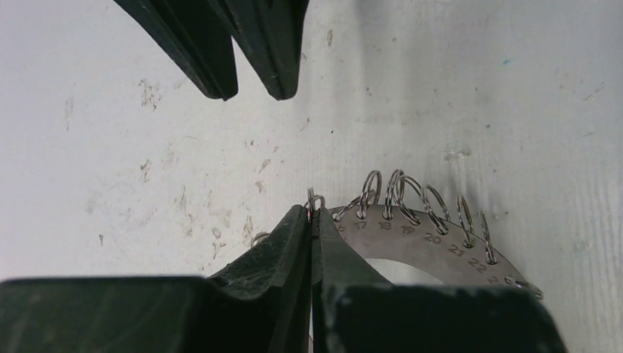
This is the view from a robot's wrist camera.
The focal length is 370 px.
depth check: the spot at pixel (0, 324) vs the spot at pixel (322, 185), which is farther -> Looks like the spot at pixel (322, 185).
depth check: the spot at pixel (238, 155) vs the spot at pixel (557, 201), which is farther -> Looks like the spot at pixel (238, 155).
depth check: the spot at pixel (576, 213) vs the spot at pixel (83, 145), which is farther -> Looks like the spot at pixel (83, 145).
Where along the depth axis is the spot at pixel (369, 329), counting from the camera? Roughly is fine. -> The spot at pixel (369, 329) sits about 3 centimeters away.
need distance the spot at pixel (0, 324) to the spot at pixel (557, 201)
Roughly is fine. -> Somewhere around 20 centimeters.
